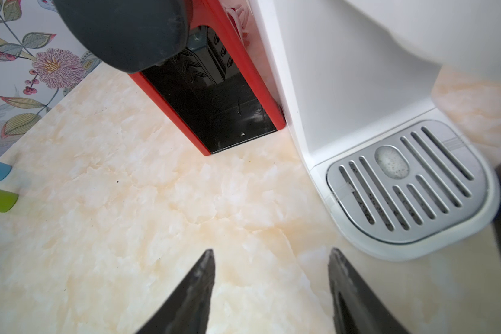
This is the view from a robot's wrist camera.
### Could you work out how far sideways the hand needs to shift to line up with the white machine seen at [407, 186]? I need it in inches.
right by 4.0in

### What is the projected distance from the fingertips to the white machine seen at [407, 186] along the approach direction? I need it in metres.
around 0.063m

